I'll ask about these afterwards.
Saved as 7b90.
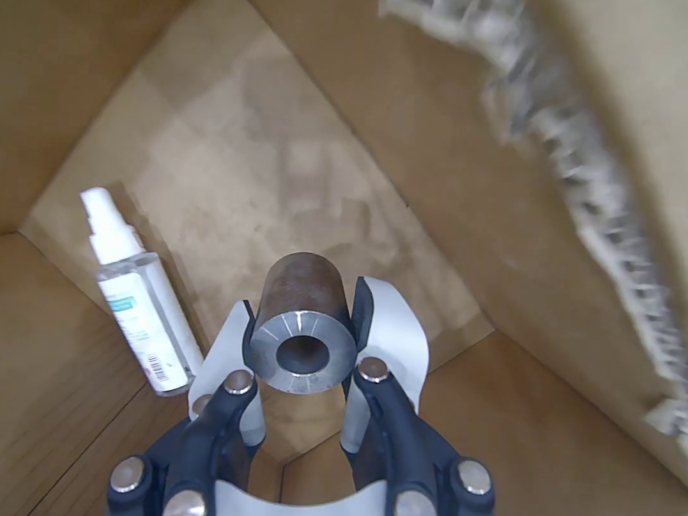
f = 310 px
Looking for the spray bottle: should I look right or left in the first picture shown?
Left

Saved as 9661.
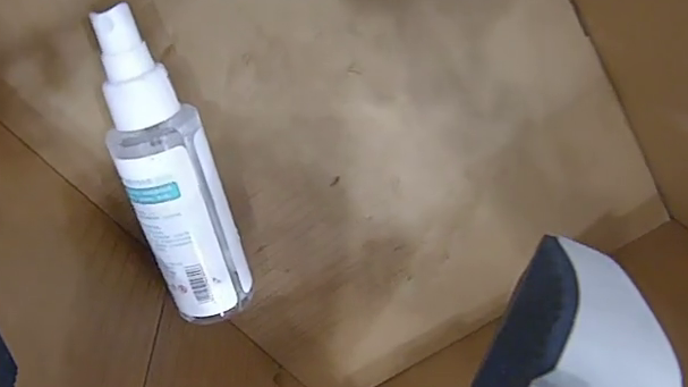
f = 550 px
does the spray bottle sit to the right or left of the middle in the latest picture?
Left

